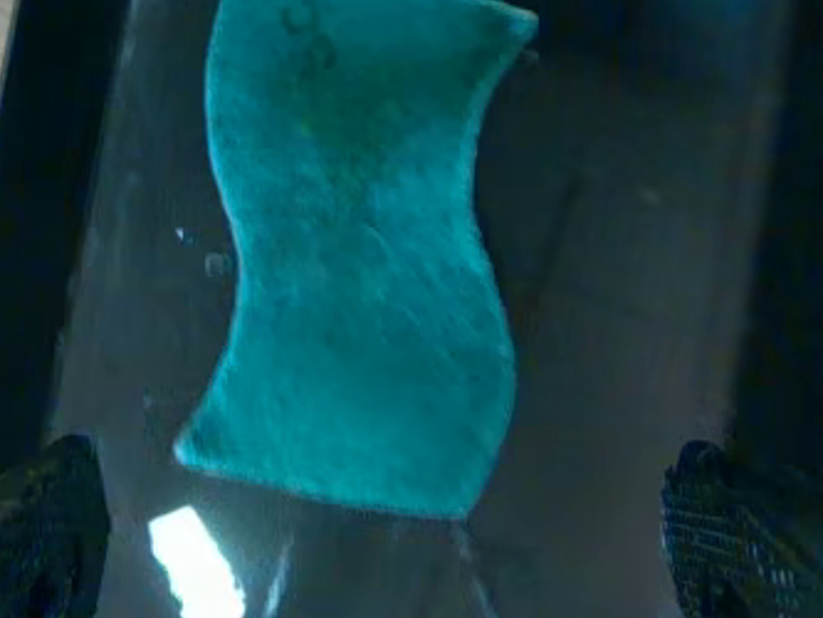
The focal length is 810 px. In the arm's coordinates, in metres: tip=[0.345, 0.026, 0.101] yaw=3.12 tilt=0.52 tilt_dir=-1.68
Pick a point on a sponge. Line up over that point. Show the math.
Sponge: at (357, 409)
Spot straight below the gripper: (364, 378)
Gap right in the picture ≈ -0.001 m
Gap up in the picture ≈ -0.007 m
Picture right, in the arm's axes = (cos(yaw), sin(yaw)) = (cos(3.12), sin(3.12)) = (-1.000, 0.022)
Picture up, in the arm's axes = (-sin(yaw), cos(yaw)) = (-0.022, -1.000)
Move = gap right · picture right + gap up · picture up = -0.001 · (-1.000, 0.022) + (-0.007) · (-0.022, -1.000) = (0.001, 0.007) m
Goal = tip + move = (0.345, 0.026) + (0.001, 0.007) = (0.346, 0.033) m
Length of the move = √(0.001² + 0.007²) = 0.007 m
Lined up to begin with (within 0.02 m)? 0.007 < 0.02, so yes
